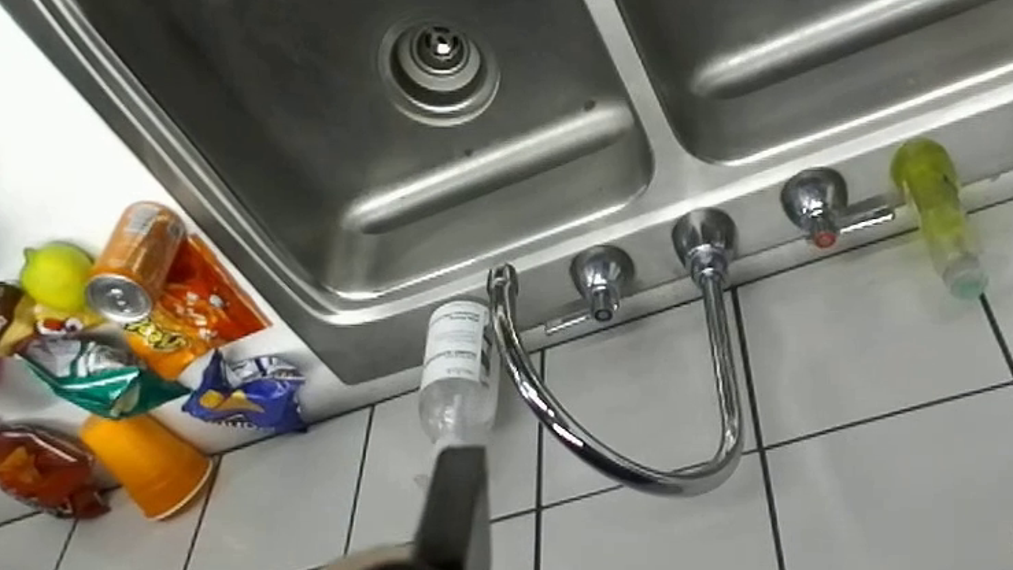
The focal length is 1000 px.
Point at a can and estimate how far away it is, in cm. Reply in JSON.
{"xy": [129, 273], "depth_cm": 85.9}
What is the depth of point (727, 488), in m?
0.788
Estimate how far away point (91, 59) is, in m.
0.801
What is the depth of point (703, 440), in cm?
82.7
